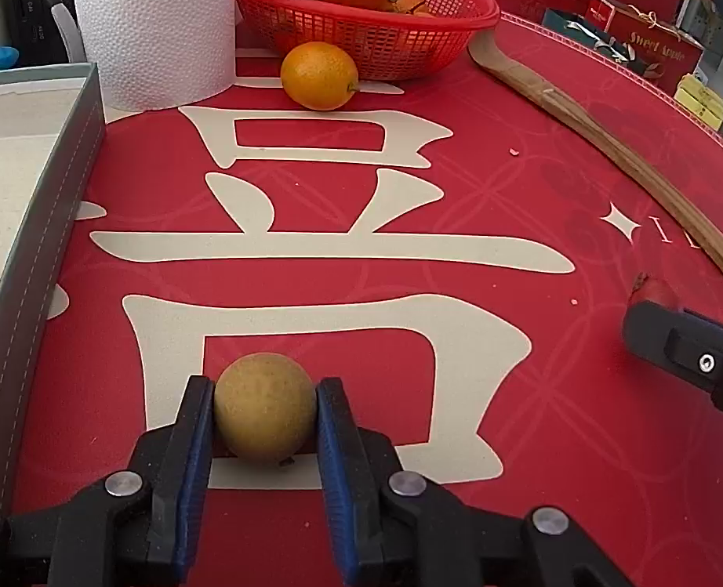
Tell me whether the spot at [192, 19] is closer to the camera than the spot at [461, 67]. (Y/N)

Y.

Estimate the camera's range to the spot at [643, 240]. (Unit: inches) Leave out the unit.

8.4

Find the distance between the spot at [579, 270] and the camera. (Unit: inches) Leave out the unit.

7.4

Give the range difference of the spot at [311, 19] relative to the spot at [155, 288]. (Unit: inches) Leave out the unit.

2.2

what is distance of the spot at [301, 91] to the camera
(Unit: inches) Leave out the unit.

8.0

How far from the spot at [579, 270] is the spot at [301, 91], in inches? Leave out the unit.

5.7

